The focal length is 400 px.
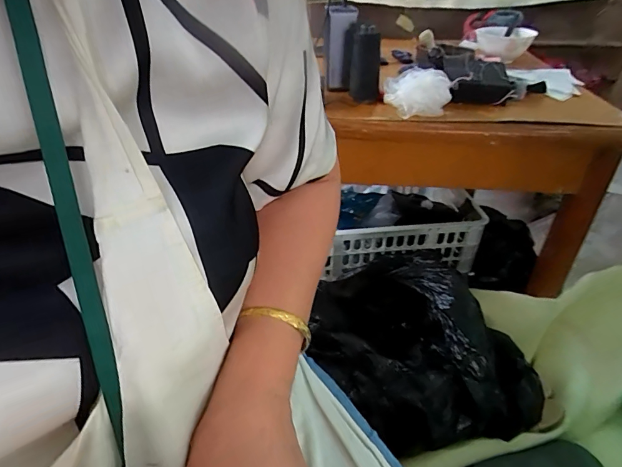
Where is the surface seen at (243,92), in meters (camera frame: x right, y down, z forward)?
(-0.032, -0.068, 0.195)

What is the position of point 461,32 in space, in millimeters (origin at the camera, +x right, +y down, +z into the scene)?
(397, -532, 1068)

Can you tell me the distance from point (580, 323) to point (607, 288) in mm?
169

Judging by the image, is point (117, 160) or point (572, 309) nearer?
point (117, 160)

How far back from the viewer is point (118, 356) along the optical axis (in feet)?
0.604

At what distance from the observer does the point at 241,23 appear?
18.2 cm

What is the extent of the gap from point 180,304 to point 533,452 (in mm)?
753

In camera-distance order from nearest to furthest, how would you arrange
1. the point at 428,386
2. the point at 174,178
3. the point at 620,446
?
1. the point at 174,178
2. the point at 428,386
3. the point at 620,446

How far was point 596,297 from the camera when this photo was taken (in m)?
1.139

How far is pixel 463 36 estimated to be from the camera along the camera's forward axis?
42.00 inches

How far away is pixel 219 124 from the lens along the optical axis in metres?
0.196

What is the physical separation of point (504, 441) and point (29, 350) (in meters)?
0.733

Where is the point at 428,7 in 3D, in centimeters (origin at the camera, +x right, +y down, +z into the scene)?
(31.8, -61.3, 109.8)

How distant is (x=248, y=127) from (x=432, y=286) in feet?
1.833

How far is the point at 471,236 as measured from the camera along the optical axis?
959 millimetres

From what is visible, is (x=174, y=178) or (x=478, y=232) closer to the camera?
(x=174, y=178)

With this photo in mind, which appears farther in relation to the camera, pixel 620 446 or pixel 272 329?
pixel 620 446

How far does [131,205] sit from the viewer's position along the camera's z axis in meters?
0.163

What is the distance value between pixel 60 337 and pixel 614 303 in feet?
4.298

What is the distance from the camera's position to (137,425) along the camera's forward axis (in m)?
0.208

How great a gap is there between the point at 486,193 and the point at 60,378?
4.434 ft

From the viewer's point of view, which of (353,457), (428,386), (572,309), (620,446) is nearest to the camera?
(353,457)

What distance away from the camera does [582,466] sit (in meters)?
0.697
